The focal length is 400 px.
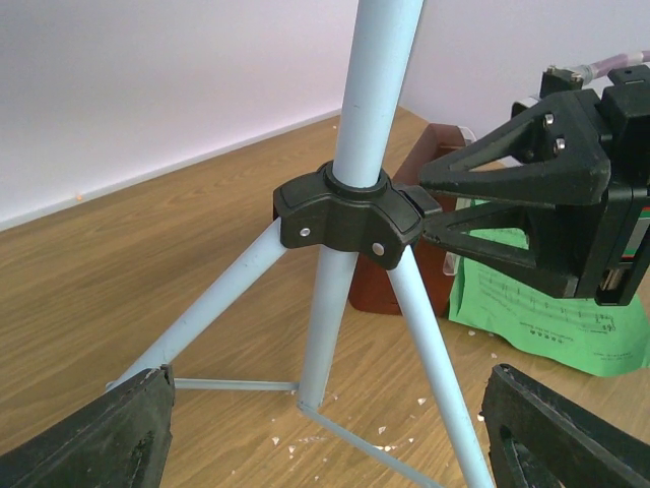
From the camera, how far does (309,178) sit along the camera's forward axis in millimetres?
162

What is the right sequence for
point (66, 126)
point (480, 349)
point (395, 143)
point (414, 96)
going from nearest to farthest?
point (480, 349) < point (66, 126) < point (395, 143) < point (414, 96)

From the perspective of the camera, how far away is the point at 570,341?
42.7 cm

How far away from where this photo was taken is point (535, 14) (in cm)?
60.3

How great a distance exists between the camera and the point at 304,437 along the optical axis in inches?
13.22

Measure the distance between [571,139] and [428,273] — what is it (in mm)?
241

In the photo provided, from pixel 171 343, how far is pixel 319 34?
0.59 metres

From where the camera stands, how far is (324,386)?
305 millimetres

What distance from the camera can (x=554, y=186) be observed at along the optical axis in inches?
6.33

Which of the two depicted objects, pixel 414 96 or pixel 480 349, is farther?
pixel 414 96

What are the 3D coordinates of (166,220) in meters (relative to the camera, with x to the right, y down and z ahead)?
(-0.195, -0.035, 0.493)

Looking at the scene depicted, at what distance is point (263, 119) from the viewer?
2.155ft

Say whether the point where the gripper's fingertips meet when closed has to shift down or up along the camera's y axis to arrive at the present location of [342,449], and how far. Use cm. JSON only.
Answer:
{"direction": "down", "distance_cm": 13.5}

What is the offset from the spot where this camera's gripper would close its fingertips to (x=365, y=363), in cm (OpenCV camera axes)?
(4.0, 7.8, 29.5)

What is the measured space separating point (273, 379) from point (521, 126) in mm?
290

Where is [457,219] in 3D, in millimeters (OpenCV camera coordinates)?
(77, -17, 228)

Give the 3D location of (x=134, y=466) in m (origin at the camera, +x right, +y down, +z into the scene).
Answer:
(-0.038, 0.044, 0.080)

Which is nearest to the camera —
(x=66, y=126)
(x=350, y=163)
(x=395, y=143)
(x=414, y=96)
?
(x=350, y=163)

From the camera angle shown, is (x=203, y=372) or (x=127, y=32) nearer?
(x=203, y=372)

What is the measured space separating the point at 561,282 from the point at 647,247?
3.7 centimetres

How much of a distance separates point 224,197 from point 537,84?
532 mm

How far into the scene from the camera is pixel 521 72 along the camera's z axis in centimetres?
65.4

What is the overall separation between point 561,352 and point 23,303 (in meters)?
0.55

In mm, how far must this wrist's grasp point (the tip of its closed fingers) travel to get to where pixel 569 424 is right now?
51

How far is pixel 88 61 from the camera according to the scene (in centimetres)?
43.6

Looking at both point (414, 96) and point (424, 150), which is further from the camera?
point (414, 96)

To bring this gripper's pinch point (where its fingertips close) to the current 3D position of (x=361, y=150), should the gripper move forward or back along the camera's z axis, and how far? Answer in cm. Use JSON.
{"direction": "forward", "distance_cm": 5.1}
